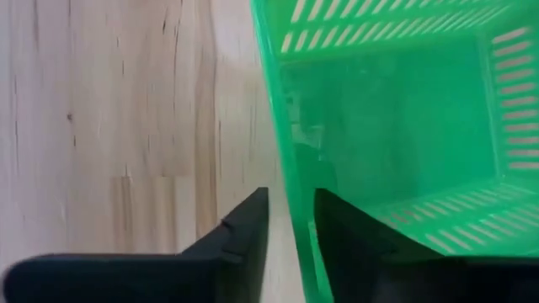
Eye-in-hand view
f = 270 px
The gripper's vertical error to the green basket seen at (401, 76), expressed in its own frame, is 4 cm up.
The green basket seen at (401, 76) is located 10 cm from the end effector's fingertips.
